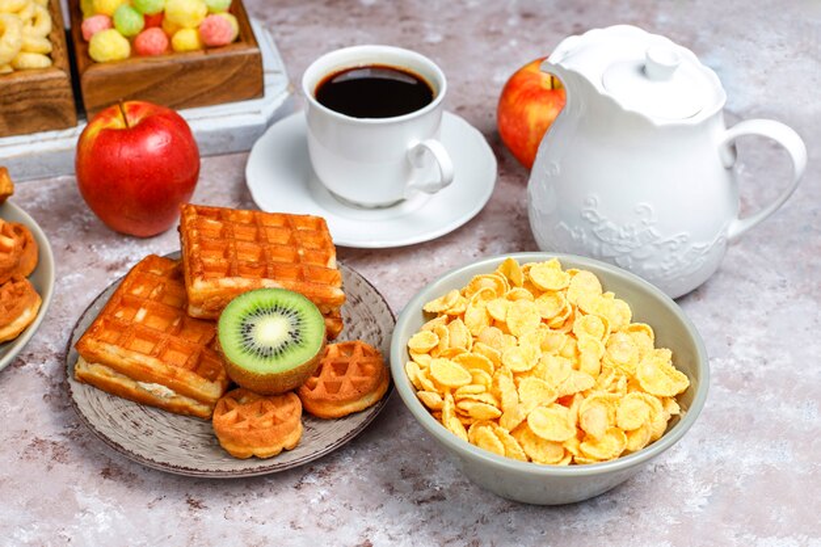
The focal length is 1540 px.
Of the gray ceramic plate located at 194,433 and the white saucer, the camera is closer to the gray ceramic plate.
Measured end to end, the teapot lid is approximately 0.091 m.
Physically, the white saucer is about 0.152 m in length.
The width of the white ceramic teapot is 0.149 m.
